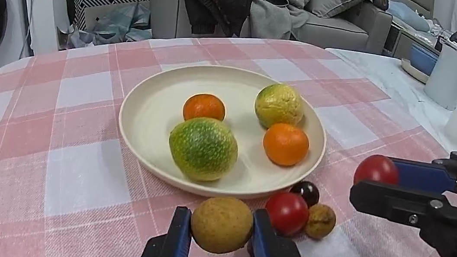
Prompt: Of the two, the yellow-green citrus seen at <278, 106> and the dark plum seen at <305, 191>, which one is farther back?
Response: the yellow-green citrus

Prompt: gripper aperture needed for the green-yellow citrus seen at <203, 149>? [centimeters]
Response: approx. 4.7 cm

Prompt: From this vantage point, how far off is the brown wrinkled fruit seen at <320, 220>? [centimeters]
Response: approx. 17.2 cm

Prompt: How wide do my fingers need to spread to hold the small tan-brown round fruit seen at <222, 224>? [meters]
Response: approx. 0.026 m

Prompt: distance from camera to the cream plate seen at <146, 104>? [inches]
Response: approx. 10.4 in

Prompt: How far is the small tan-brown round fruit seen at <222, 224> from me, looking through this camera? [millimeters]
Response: approx. 105 mm

